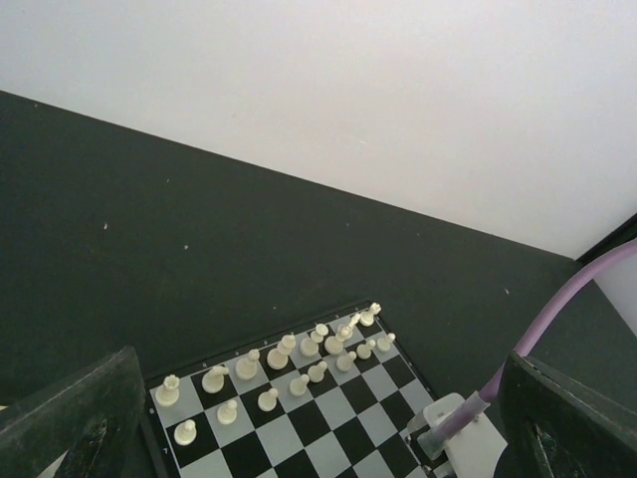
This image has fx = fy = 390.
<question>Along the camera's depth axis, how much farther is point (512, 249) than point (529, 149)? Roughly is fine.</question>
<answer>Around 0.10 metres.</answer>
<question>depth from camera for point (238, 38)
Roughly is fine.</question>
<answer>Around 0.49 metres.</answer>
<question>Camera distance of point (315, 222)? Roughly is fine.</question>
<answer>Around 0.56 metres.</answer>
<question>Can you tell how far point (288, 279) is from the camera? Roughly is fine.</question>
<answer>Around 0.46 metres.</answer>
